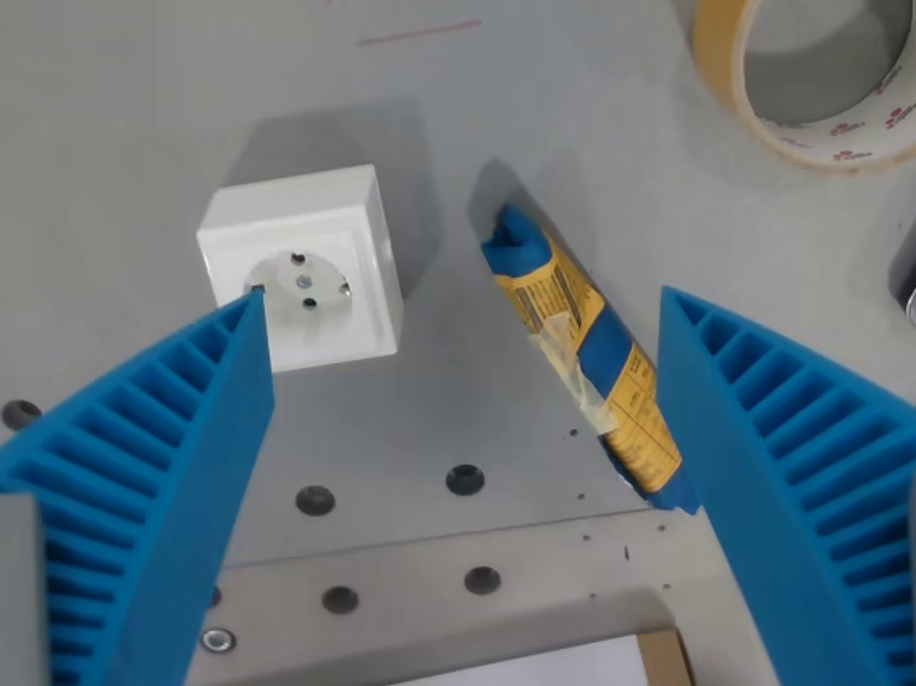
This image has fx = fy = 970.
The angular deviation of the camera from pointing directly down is 29°.
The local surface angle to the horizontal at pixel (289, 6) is 0°.
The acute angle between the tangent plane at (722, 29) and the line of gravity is 1°.
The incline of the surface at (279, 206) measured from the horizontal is 89°.
